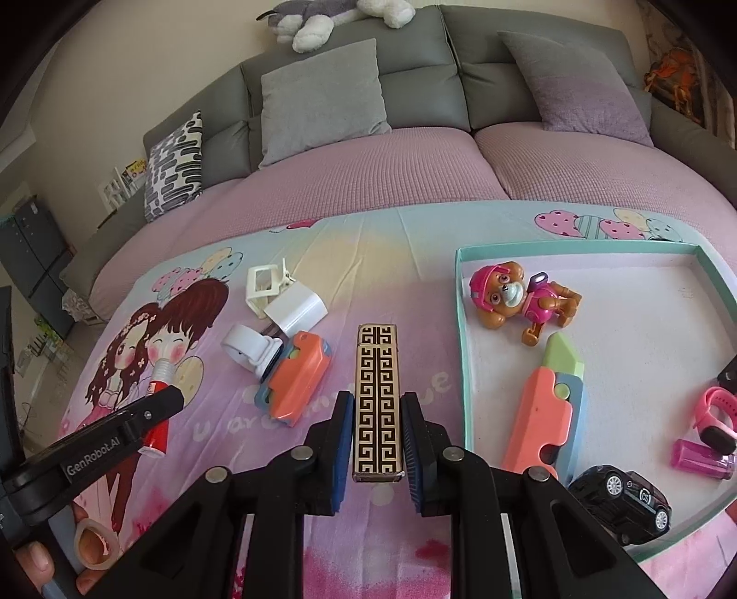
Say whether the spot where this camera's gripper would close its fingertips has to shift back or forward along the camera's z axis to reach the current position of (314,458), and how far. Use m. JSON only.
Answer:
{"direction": "back", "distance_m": 0.054}

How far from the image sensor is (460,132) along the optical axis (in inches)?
25.72

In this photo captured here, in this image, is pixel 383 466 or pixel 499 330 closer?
pixel 383 466

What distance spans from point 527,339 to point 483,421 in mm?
61

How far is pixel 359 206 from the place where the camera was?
0.407 metres

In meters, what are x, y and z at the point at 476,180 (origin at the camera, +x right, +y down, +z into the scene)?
(0.165, -0.231, 0.389)

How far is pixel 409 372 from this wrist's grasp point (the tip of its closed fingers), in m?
0.068

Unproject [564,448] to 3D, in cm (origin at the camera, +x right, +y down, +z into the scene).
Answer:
(9.9, 6.4, 11.3)

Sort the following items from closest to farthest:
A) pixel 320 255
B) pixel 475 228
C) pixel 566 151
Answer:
pixel 475 228 < pixel 320 255 < pixel 566 151

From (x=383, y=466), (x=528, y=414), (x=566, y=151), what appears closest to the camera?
(x=383, y=466)

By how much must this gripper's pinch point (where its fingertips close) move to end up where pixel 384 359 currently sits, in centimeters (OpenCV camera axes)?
(0.4, -2.1, 0.2)

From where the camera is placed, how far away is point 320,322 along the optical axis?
0.246m

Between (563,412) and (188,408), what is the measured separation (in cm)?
29.9

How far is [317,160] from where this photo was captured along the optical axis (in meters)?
0.587

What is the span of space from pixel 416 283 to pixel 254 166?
100.6 cm

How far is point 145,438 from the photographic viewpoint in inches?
4.90

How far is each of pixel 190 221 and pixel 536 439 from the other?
0.934m

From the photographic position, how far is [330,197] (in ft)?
1.425

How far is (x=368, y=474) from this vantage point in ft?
0.301

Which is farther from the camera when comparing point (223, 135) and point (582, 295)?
point (223, 135)

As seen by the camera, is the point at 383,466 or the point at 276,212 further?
the point at 276,212

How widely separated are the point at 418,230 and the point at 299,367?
7.60 inches

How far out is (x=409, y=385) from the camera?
18.7 centimetres

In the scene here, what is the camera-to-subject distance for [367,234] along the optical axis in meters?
0.310

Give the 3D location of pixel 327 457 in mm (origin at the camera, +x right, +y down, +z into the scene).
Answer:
(-14, 39, 77)

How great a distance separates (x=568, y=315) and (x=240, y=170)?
115.6 cm

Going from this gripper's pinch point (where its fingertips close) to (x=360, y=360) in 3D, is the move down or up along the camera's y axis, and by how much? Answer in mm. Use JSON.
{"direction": "up", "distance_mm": 20}
